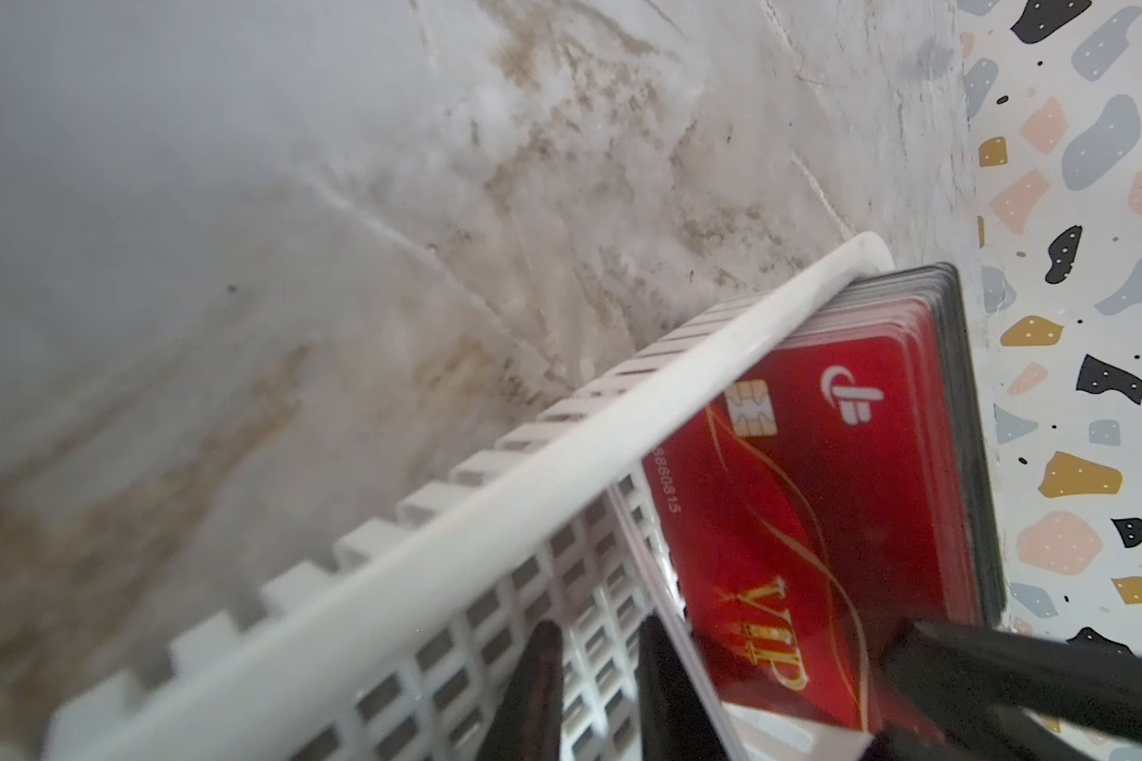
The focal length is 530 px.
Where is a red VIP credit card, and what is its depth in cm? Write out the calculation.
Location: (807, 489)
Endpoints: (671, 554), (963, 504)
Apparent span = sqrt((963 - 671)^2 + (554 - 504)^2) = 296 px
Physical span ≈ 5.8 cm
Depth = focal length * physical span / apparent span = 530 * 5.8 / 296 = 10.4 cm
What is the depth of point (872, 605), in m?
0.099
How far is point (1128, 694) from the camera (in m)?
0.071
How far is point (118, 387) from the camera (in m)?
0.061
